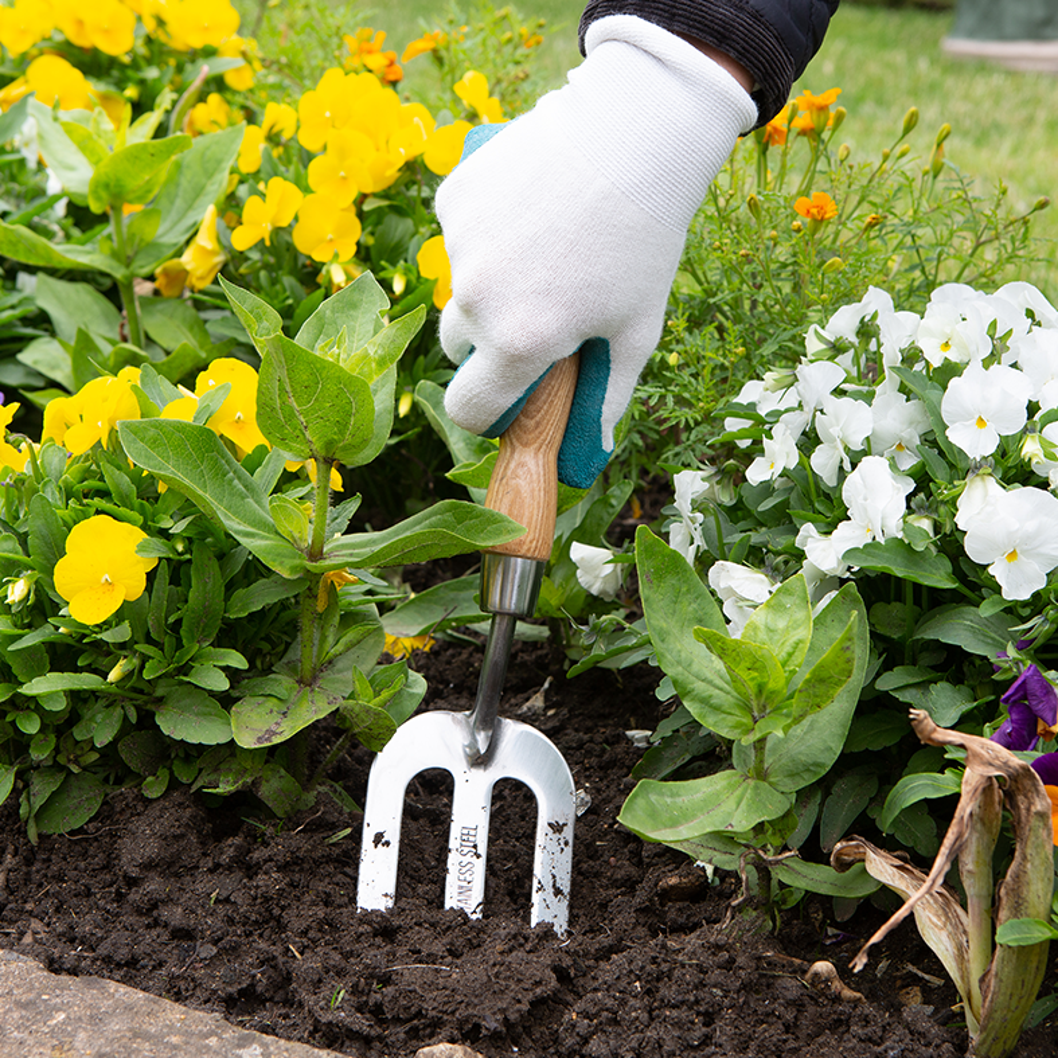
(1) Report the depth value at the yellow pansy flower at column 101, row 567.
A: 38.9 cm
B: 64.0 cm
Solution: B
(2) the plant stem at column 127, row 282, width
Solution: 0.7 cm
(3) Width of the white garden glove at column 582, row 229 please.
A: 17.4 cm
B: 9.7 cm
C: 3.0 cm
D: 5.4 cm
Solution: B
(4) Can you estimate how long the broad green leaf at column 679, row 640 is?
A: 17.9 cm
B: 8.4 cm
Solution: B
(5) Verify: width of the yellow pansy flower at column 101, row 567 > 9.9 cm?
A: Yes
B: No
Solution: B
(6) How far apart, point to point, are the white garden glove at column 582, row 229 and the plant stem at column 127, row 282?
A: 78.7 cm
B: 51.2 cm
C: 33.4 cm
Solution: C
